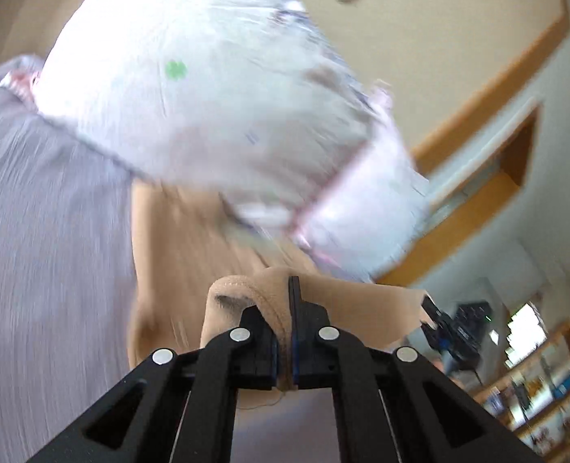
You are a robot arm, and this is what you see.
Input: Given 1 m, is the point at (366, 210) nearer the camera than that?
Output: Yep
Input: Is the point at (92, 277) less than 0.08 m out from the lens?
Output: Nope
Input: How far from the camera would you say the point at (331, 48) is, in m? Just the number.
Output: 0.267
Input: Kindly provide the distance between the point at (92, 277) and the point at (358, 167). Answer in m. Just the number.
Output: 0.464
Input: Am I right that the point at (237, 21) is closer to the camera than the point at (412, 112), or not?
Output: Yep
Input: Work out how far the point at (80, 198) is from the camera's viewpoint. Answer in m. Just the number.
Output: 0.174
Input: Please report the distance between the lens and the point at (358, 167). Answer in m. Just the number.
Output: 0.470
